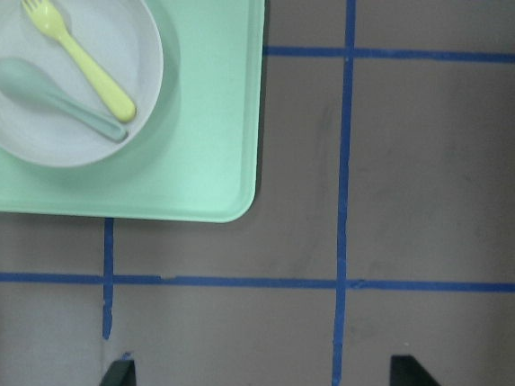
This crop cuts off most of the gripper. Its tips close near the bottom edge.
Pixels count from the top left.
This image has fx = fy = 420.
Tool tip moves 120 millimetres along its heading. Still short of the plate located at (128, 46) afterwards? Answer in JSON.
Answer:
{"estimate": true}
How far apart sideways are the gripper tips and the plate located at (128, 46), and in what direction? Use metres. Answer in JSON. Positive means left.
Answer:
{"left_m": 0.115}
